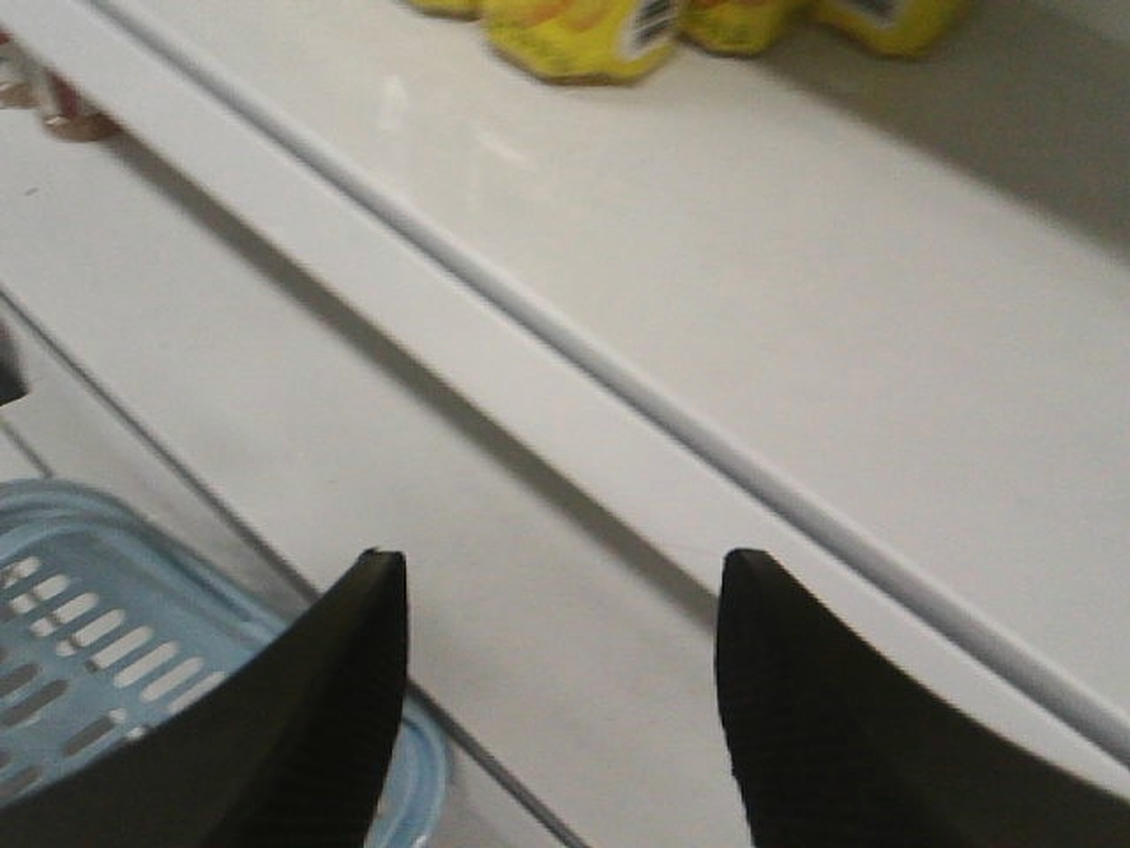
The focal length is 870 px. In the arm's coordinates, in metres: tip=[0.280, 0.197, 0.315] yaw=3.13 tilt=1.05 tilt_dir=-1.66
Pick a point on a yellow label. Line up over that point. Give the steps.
Yellow label: at (562, 39)
Spot straight below the gripper: (512, 756)
Offset right in the picture ≈ 0.004 m
Offset up in the picture ≈ 0.225 m
Picture right, in the arm's axes = (cos(yaw), sin(yaw)) = (cos(3.13), sin(3.13)) = (-1.000, 0.012)
Picture up, in the arm's axes = (-sin(yaw), cos(yaw)) = (-0.012, -1.000)
Move = offset right × picture right + offset up × picture up = 0.004 × (-1.000, 0.012) + 0.225 × (-0.012, -1.000) = (-0.007, -0.225) m
Target = tip + move = (0.280, 0.197) + (-0.007, -0.225) = (0.273, -0.028) m
Length of the move = √((-0.007)² + (-0.225)²) = 0.225 m
Lined up before the move (within 0.02 m)? 0.225 ≥ 0.02, so no
